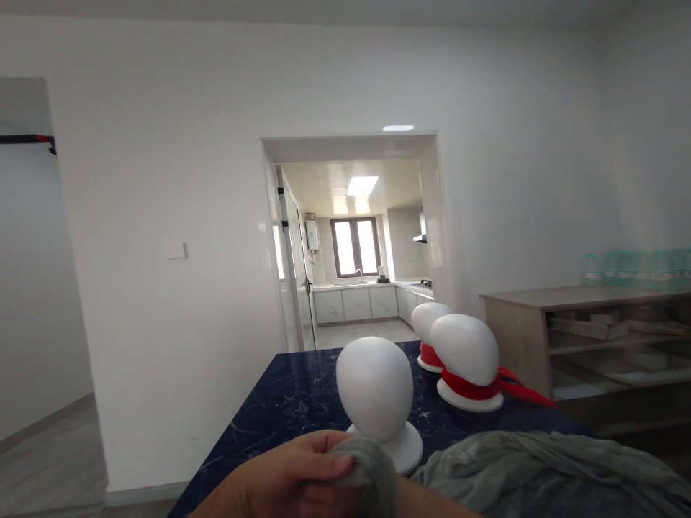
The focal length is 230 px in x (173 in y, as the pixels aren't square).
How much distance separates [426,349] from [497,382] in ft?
0.822

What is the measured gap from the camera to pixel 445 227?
44.58 inches

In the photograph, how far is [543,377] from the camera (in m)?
0.853

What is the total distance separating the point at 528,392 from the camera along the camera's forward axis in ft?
1.905

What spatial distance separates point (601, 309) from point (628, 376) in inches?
15.78

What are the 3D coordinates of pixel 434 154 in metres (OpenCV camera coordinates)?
(0.453, -0.702, 1.170)

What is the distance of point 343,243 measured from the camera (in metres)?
4.754

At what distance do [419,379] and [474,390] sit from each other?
7.19 inches

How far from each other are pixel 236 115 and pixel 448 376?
160.1 centimetres

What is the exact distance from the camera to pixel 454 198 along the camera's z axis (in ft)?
3.665

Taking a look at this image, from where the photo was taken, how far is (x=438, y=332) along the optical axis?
0.621 metres

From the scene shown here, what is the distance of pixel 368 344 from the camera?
49.5 centimetres

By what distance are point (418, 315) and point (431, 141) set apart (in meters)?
1.132

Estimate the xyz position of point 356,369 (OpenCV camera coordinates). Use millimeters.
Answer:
(23, 287, 432)

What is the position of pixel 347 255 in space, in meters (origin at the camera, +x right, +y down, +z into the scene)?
(0.052, -0.099, 4.719)

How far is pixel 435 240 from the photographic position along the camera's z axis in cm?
128.8

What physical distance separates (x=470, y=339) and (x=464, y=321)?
6.0 cm

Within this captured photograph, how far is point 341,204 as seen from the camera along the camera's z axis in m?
4.349
